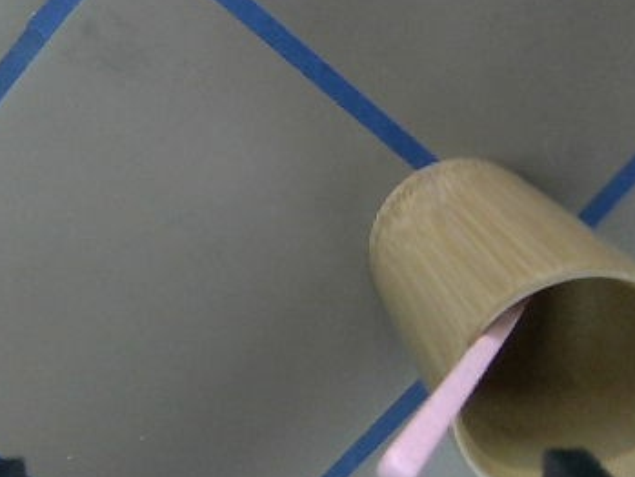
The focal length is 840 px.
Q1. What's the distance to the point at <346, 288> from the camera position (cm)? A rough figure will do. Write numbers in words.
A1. thirty-nine centimetres

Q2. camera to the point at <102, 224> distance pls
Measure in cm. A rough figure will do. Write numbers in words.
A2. thirty-seven centimetres

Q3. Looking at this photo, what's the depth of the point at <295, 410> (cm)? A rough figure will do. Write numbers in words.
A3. forty-one centimetres

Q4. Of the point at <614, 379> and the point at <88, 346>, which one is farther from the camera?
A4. the point at <88, 346>

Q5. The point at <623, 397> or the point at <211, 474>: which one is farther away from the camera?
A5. the point at <211, 474>

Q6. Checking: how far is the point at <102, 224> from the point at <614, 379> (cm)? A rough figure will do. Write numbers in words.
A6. twenty-one centimetres

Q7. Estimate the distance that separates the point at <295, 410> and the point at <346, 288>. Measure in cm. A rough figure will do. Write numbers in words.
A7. seven centimetres

